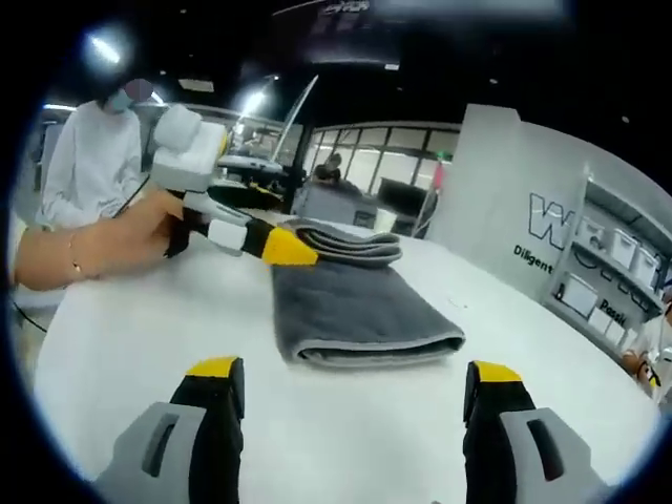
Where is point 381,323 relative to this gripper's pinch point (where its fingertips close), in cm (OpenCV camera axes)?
(2.0, 0.3, 7.3)

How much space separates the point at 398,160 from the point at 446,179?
1753 mm

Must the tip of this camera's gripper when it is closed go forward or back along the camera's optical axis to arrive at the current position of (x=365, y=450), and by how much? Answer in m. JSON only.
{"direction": "back", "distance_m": 0.027}

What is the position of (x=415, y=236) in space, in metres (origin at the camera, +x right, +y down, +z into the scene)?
(0.862, -0.321, 2.750)

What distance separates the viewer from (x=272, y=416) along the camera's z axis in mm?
108

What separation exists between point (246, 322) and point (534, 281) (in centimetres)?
265.8

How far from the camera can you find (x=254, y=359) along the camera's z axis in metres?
0.15

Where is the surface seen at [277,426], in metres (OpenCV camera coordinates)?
(-0.043, 0.100, 0.102)

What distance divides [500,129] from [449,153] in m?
1.21

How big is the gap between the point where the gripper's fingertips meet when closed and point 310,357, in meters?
0.06

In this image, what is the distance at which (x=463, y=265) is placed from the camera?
2.581 feet

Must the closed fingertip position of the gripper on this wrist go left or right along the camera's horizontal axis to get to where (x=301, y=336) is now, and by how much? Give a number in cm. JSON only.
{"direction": "left", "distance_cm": 4.7}

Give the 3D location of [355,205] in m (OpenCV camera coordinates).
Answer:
(0.074, -0.569, 2.186)

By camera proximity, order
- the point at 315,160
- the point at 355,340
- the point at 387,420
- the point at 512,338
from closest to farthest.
the point at 387,420, the point at 355,340, the point at 512,338, the point at 315,160

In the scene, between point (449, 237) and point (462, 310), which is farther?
point (449, 237)

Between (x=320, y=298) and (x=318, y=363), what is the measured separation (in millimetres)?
73

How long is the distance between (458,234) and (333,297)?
103.37 inches

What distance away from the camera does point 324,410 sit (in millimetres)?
126

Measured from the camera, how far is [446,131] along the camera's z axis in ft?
10.10

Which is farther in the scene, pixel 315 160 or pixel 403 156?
pixel 315 160

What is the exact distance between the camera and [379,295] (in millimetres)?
257

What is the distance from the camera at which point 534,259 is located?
178.8 centimetres

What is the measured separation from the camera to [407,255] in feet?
2.00

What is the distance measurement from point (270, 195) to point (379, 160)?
15.035 ft

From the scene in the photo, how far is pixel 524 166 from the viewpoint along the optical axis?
178.9cm

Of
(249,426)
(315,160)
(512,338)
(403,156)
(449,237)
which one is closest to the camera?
(249,426)

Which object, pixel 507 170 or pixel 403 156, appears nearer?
pixel 507 170
